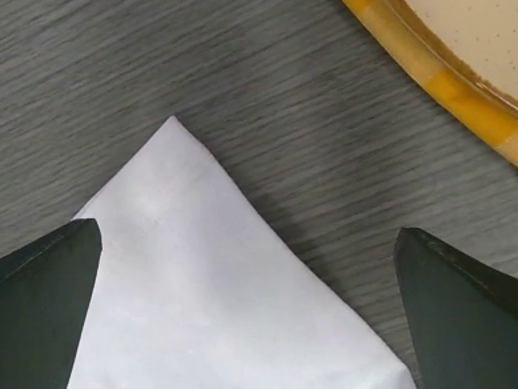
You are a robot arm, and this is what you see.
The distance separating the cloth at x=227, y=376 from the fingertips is 7 cm.
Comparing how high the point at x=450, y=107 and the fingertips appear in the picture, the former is higher.
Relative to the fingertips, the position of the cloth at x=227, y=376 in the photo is lower.
